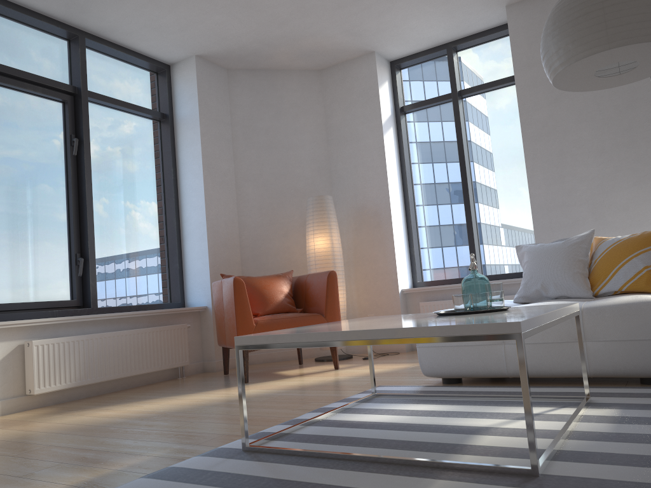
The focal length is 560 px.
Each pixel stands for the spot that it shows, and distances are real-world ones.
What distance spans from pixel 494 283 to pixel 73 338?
119 inches

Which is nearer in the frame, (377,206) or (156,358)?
(156,358)

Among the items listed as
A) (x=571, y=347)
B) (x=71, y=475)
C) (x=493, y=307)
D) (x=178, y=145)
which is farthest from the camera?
(x=178, y=145)

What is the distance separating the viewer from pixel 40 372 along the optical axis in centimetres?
378

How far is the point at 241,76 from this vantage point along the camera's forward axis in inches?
229

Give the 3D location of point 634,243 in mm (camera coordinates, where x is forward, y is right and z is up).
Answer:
(3356, 1837, 2)

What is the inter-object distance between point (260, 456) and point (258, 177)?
13.1ft

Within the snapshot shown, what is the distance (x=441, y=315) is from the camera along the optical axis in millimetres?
2464

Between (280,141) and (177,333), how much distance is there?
2231 mm

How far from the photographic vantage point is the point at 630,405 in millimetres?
2343

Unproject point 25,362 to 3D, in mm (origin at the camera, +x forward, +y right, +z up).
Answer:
(3789, -2019, -797)

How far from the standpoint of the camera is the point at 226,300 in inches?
170

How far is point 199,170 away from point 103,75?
117 centimetres

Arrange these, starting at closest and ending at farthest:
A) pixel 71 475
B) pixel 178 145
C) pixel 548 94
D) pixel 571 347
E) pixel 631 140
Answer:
1. pixel 71 475
2. pixel 571 347
3. pixel 631 140
4. pixel 548 94
5. pixel 178 145

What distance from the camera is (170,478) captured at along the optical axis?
1868mm

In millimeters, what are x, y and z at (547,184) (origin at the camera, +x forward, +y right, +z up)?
(4738, 1867, 500)

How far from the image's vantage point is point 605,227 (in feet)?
14.7

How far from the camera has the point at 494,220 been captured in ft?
17.8

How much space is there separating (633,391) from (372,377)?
1254 millimetres

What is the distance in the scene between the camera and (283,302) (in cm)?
462

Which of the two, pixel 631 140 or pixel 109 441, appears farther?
pixel 631 140

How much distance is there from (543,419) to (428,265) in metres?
3.59
